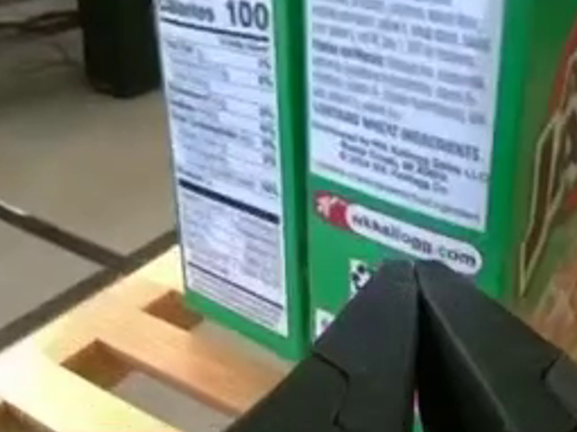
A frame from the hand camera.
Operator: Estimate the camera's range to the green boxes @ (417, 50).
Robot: 0.12 m
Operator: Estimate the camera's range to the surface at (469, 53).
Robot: 0.11 m
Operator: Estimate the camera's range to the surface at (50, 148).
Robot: 2.85 m
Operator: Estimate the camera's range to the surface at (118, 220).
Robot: 2.36 m
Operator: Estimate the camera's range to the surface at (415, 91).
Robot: 0.12 m
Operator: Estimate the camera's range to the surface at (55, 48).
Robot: 3.84 m
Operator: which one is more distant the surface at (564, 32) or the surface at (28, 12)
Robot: The surface at (28, 12)
